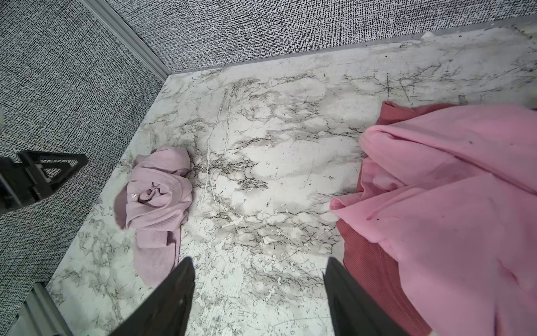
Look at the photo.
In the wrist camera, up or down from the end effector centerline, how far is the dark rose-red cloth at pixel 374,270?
down by 4.5 inches
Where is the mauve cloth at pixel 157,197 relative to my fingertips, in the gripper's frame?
left by 8.2 inches, down by 5.9 inches, forward by 10.0 inches
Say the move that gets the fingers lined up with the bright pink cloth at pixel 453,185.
right by 6.3 inches, up by 0.1 inches
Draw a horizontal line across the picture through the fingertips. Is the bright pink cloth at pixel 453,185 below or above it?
above
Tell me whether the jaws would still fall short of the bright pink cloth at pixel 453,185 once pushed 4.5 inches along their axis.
no
